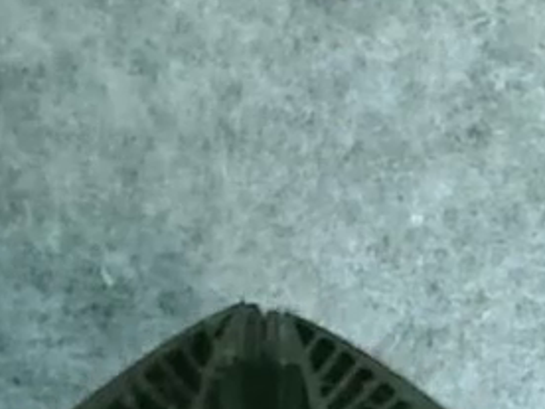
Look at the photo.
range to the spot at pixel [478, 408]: 14.9 centimeters
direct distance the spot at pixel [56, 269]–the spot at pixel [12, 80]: 3.0 centimeters
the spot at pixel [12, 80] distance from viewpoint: 14.0 centimeters
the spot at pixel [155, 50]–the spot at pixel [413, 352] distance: 6.5 centimeters
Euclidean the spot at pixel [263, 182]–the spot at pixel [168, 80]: 2.2 centimeters
